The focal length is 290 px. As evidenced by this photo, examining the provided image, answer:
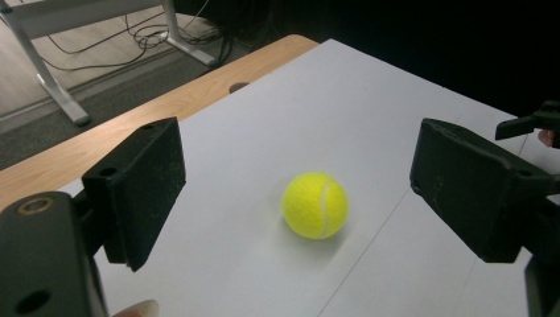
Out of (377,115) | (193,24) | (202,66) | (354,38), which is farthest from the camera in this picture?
(193,24)

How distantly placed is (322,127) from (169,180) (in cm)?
35.8

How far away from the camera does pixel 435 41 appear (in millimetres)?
1004

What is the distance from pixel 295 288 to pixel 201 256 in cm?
9.5

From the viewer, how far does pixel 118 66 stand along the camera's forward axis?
67.19 inches

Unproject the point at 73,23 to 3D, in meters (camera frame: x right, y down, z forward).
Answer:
(-1.029, -0.677, 1.422)

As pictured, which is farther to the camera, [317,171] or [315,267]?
[317,171]

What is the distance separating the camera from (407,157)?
0.398 meters

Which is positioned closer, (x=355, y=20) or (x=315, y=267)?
(x=315, y=267)

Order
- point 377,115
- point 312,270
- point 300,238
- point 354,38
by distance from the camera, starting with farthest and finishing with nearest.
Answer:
point 354,38
point 377,115
point 300,238
point 312,270

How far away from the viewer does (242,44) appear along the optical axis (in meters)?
1.952

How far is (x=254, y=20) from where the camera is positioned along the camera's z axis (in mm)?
1748

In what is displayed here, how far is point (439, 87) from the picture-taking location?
0.521m

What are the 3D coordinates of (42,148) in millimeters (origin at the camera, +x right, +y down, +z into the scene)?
(-1019, -41, 1226)

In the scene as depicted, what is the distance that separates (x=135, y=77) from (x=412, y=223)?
5.660ft

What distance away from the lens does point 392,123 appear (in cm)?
44.9

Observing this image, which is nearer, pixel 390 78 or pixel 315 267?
pixel 315 267

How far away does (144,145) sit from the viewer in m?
0.078

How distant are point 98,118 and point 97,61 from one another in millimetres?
580

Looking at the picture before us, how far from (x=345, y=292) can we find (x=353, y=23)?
4.181 feet

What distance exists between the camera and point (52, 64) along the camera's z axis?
65.94 inches

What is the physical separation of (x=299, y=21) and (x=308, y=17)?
6.6cm

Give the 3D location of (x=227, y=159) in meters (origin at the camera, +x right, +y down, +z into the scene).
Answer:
(-0.065, 0.001, 0.369)
